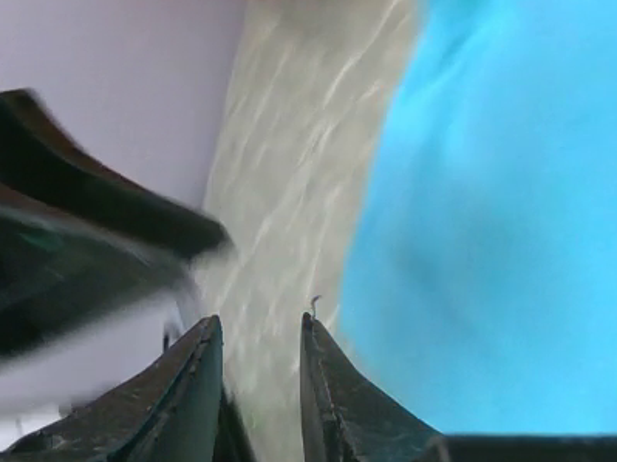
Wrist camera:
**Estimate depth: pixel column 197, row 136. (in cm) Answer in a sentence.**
The estimated depth of pixel column 197, row 136 from the camera is 72.3cm.

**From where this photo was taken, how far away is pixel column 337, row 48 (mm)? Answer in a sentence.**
The depth of pixel column 337, row 48 is 435mm.

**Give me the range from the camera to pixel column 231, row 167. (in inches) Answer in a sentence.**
Pixel column 231, row 167 sits 24.9in from the camera.

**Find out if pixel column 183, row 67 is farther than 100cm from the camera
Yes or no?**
No.

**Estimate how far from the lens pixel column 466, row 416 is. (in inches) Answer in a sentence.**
The depth of pixel column 466, row 416 is 10.5in.

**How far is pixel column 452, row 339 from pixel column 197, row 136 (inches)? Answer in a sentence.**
As the crow flies, pixel column 452, row 339 to pixel column 197, row 136 is 20.1in.

